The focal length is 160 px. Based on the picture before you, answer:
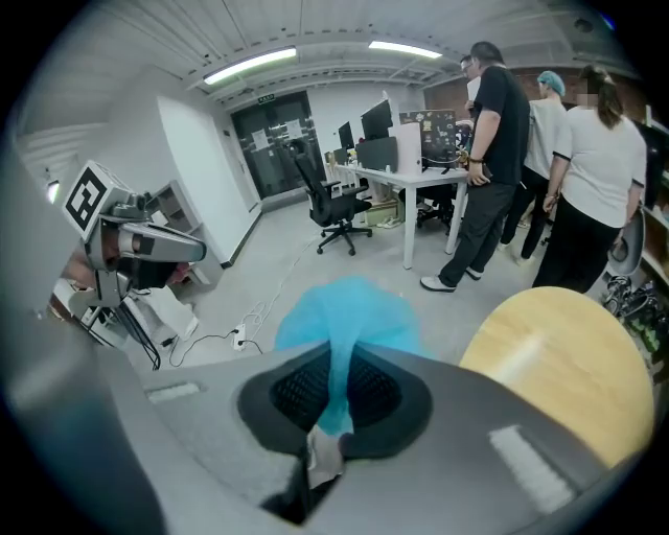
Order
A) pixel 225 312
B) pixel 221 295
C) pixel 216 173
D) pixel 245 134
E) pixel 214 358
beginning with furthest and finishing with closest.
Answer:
pixel 245 134
pixel 216 173
pixel 221 295
pixel 225 312
pixel 214 358

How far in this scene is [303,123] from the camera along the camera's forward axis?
305.7cm

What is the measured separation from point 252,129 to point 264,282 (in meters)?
3.97

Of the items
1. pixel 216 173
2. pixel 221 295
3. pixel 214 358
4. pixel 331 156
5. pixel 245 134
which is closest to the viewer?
pixel 214 358

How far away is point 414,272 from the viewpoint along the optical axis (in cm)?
127.2

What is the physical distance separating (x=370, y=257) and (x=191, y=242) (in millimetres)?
1480

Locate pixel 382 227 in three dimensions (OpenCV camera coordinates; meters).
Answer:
(0.561, -0.470, 1.972)

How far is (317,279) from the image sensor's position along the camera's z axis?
144.8 centimetres

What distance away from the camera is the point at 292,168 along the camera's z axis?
3.65 m

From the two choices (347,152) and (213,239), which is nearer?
(213,239)

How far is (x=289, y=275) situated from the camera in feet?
5.18

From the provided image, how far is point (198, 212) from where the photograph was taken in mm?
1500

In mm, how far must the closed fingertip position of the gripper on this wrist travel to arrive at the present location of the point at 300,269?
1561

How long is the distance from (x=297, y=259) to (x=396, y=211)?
140.8 cm

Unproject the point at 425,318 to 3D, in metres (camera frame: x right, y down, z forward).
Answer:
(0.577, 0.361, 0.937)

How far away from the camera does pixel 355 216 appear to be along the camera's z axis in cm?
235.6

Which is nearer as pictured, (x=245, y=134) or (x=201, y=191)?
(x=201, y=191)

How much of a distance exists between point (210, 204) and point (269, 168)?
2.41m

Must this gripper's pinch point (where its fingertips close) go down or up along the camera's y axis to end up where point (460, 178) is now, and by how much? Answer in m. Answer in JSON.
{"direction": "up", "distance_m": 0.651}

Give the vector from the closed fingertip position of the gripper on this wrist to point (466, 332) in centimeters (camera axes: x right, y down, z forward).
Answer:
(80.4, 37.8, 67.2)

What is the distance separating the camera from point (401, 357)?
0.07 meters

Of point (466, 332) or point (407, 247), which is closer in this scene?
point (466, 332)

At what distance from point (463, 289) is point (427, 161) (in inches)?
39.48

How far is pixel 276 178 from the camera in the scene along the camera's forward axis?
12.191ft

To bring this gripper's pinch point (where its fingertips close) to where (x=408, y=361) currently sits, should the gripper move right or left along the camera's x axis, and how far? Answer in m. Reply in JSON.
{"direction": "right", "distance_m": 0.043}

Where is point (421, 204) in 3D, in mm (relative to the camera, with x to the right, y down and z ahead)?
(975, -696, 1667)

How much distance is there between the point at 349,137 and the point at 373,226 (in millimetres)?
1272
